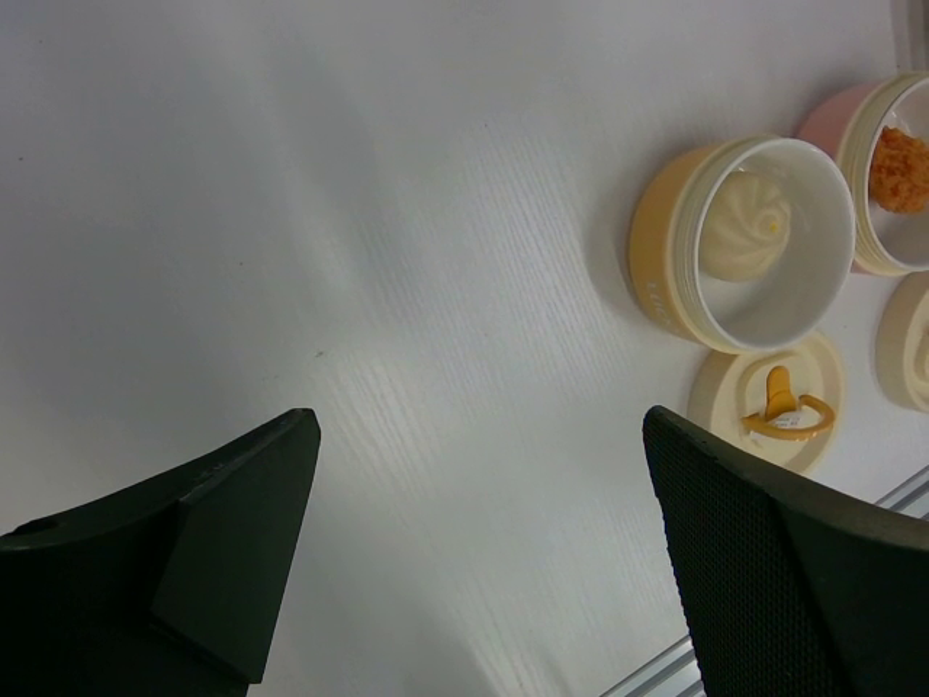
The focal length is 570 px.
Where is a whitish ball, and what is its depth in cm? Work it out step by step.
Location: (748, 225)
Edge pixels: (736, 281), (757, 175)
Size in pixels = √((757 - 736)² + (281 - 175)²) = 108 px
Real size ≈ 5.7 cm
Depth = focal length × real size / size in pixels = 570 × 5.7 / 108 = 30.1 cm
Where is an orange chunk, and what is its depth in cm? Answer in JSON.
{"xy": [903, 151], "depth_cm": 32.8}
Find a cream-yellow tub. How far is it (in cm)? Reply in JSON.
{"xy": [668, 231], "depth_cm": 28.4}
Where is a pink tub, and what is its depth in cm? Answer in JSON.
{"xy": [849, 124], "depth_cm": 31.1}
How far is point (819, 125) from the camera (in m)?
0.332
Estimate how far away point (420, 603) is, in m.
0.319
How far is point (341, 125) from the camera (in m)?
0.257
